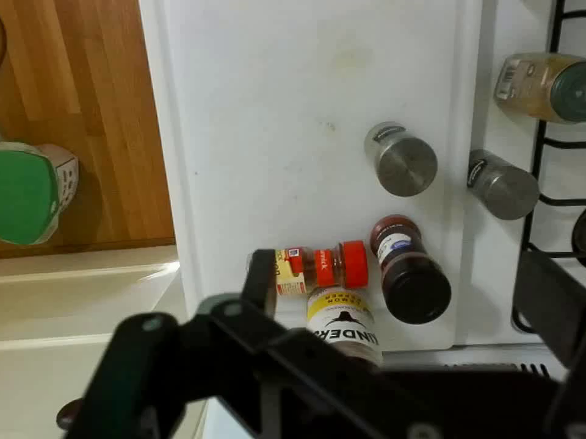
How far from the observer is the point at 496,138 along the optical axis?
43.6 cm

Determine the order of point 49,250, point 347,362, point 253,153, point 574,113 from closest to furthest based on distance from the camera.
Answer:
1. point 347,362
2. point 574,113
3. point 253,153
4. point 49,250

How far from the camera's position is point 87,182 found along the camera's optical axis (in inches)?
56.68

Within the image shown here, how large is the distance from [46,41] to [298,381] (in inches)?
59.18

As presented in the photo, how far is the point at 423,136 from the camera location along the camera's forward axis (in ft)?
1.33

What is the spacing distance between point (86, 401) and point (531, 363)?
0.52 metres

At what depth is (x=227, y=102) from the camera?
1.321ft

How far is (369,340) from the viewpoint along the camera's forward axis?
1.189 feet

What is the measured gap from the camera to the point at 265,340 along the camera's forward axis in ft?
0.32

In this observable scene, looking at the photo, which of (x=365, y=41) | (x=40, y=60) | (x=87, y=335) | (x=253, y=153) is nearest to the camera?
(x=365, y=41)

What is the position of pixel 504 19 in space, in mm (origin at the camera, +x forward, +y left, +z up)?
(398, -191, 181)

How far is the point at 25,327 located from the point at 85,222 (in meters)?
0.51

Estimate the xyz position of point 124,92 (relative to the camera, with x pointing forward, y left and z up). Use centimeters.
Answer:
(133.9, 49.3, 37.5)

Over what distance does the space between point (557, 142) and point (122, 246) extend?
52.65 inches

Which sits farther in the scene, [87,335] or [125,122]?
[125,122]

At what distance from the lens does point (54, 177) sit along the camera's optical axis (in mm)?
1286

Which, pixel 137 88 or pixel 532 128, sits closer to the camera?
pixel 532 128

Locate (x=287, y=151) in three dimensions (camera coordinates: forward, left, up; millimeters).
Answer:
(414, 5, 63)

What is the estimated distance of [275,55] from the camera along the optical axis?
0.39m

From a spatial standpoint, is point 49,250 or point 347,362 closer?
point 347,362

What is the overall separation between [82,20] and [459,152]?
1244 millimetres

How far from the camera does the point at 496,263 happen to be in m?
0.47

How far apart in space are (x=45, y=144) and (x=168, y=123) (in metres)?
1.19
